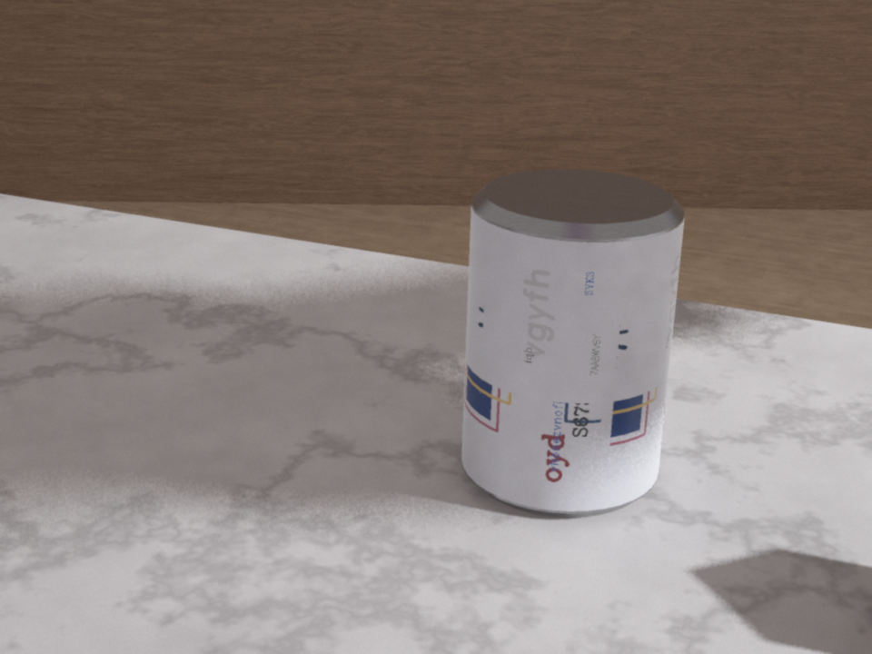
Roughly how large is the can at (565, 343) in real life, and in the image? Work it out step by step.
True size ~ 12.6 cm
Opposite edges: (550, 515), (581, 169)
Size in the image = sqrt((581 - 550)**2 + (515 - 169)**2) = 347 px
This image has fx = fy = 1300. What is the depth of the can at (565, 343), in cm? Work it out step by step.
Depth = focal length * true size / size in the image = 1300 * 12.6 / 347 = 47.2 cm
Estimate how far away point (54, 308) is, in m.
0.636
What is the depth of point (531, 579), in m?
0.428
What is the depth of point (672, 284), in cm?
44.7
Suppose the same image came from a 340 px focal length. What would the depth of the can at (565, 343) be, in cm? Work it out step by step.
Depth = focal length * true size / size in the image = 340 * 12.6 / 347 = 12.3 cm
